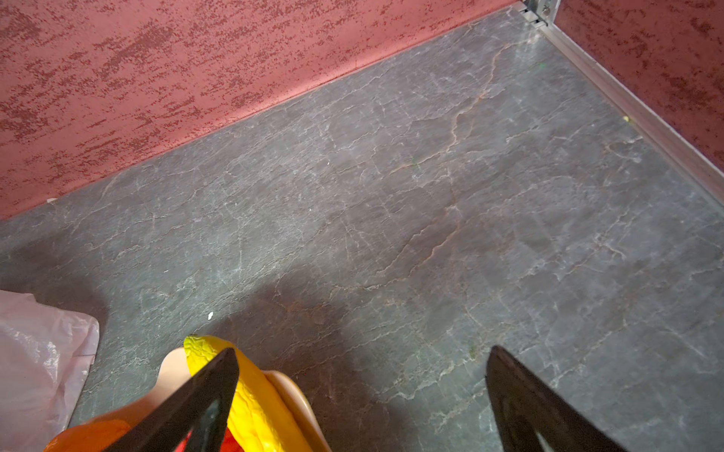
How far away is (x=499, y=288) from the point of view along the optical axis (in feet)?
0.681

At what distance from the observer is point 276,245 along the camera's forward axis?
286 millimetres

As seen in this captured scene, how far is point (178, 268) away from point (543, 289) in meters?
0.380

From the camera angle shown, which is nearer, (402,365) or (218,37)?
(402,365)

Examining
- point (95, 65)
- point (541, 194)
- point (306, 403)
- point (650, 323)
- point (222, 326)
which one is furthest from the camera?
point (95, 65)

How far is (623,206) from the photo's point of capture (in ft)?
0.679

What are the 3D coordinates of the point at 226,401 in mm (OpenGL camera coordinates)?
(-47, -61, -91)

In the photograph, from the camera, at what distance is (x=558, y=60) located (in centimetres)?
28.5

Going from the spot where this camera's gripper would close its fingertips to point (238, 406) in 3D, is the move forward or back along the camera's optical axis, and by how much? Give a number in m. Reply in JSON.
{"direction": "forward", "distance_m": 0.049}

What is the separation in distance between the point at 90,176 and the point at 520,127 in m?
0.682

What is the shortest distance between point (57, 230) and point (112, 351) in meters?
0.283

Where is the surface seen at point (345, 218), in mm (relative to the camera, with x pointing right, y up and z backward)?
(-12, 1, -275)

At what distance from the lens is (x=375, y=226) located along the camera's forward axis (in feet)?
0.858

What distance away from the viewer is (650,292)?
0.180 meters

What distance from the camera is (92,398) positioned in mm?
267

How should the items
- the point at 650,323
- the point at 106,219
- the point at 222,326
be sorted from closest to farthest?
the point at 650,323 < the point at 222,326 < the point at 106,219

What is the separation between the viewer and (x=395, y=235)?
25.2 cm

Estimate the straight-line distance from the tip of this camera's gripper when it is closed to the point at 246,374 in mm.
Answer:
98

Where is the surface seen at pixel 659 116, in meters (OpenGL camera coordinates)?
(0.332, 0.106, -0.279)

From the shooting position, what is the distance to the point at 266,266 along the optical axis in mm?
278

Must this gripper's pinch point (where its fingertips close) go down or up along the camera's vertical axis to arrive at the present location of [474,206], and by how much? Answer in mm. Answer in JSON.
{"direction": "up", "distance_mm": 62}

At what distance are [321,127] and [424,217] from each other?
189 millimetres

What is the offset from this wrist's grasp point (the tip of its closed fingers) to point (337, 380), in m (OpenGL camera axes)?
(-0.015, -0.075, -0.117)

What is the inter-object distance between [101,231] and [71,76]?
7.89 inches

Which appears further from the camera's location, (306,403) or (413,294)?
(413,294)

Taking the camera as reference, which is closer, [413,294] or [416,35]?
[413,294]

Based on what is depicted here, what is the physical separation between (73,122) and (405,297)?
542 mm
